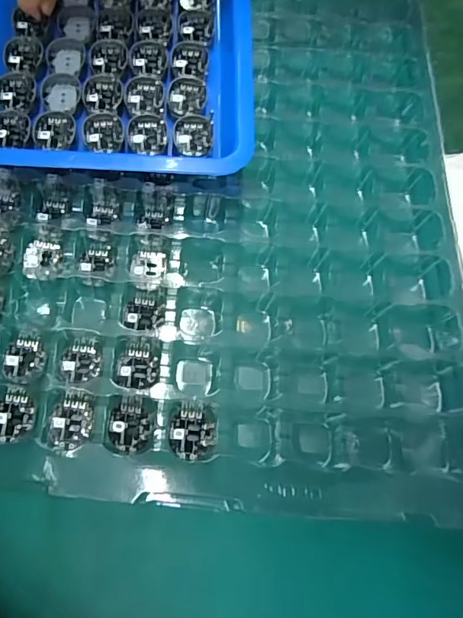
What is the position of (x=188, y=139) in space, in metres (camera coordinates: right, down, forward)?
(-0.029, -0.105, 0.273)

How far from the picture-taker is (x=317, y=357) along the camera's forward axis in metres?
0.277

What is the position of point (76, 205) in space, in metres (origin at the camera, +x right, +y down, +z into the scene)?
(-0.104, -0.069, 0.286)

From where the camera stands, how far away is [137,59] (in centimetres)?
28.3

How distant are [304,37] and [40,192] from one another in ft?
0.772

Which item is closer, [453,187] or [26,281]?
[26,281]

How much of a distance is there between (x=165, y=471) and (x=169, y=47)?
0.261 m

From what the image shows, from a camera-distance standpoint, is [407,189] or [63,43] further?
[407,189]

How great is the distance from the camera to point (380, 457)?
10.46 inches

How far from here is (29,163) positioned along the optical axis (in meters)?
0.239

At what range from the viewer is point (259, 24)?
1.146 ft

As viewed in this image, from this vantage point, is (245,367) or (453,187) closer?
(245,367)

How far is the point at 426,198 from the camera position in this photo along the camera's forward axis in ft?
1.023

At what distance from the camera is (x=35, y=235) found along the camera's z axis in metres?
0.271

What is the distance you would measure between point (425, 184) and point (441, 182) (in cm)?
1.3

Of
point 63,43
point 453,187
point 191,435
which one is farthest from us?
point 453,187

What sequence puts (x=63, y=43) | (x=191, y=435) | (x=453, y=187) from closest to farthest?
(x=191, y=435)
(x=63, y=43)
(x=453, y=187)

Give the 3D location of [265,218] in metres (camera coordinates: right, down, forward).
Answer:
(0.019, -0.062, 0.302)

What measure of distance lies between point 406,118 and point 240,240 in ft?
0.505

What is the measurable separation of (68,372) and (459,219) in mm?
344

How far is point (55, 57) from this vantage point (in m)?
0.277

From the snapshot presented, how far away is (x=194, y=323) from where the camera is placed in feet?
0.900

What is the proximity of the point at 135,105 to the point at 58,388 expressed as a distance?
0.581ft
